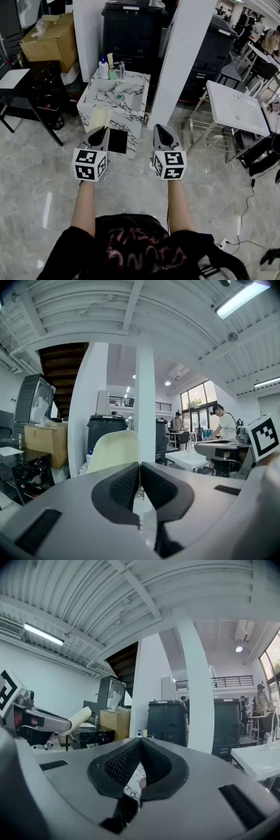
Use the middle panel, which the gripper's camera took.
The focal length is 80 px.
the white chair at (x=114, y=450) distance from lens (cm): 14.3
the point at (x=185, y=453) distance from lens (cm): 113.4
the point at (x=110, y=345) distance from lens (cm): 270.2
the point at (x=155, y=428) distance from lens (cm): 133.8
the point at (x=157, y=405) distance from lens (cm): 602.6
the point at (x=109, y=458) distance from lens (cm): 13.8
